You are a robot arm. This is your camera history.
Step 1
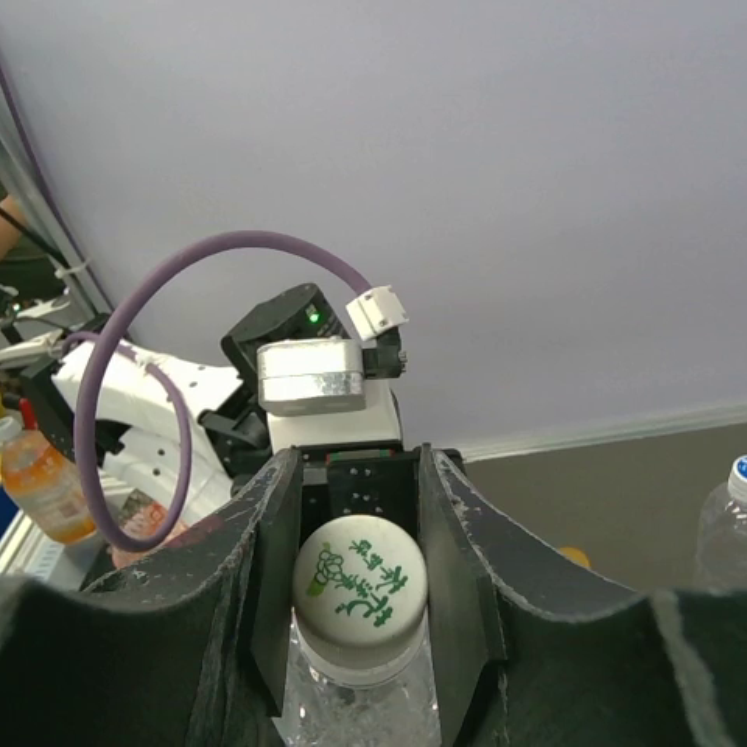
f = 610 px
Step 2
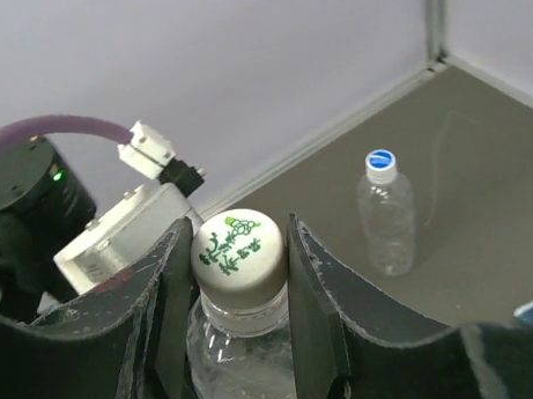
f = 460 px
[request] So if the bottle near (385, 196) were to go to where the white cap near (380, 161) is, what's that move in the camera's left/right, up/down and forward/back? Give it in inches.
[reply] left 0.5 inches / up 1.5 inches / back 1.0 inches
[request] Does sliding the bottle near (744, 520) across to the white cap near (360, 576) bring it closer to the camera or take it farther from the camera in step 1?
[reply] closer
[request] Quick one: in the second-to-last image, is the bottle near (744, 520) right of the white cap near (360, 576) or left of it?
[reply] right
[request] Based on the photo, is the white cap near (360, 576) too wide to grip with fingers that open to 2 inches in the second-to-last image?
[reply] nope
